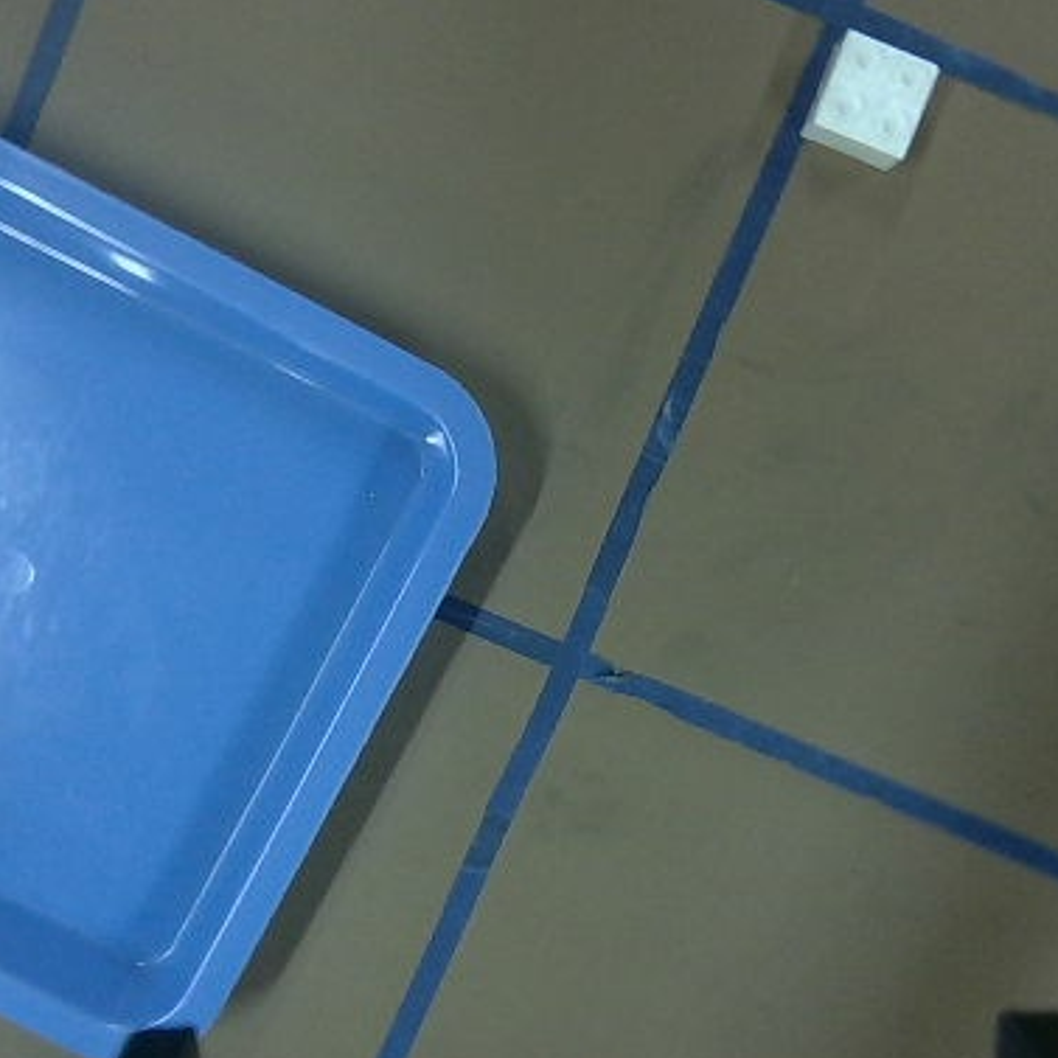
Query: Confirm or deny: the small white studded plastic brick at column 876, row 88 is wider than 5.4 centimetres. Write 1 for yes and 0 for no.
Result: 0
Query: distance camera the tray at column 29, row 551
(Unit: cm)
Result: 46.1 centimetres.
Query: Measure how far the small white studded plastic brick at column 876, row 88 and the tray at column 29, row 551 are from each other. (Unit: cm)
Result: 32.7 centimetres.
